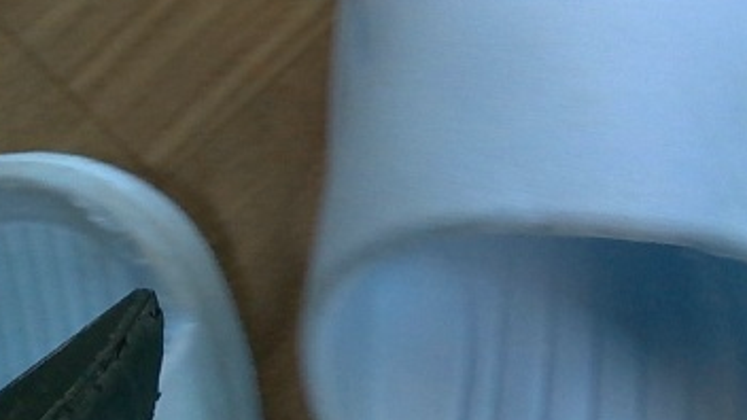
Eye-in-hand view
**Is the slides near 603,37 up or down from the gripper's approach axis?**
up

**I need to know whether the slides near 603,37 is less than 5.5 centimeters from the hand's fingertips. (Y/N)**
Y

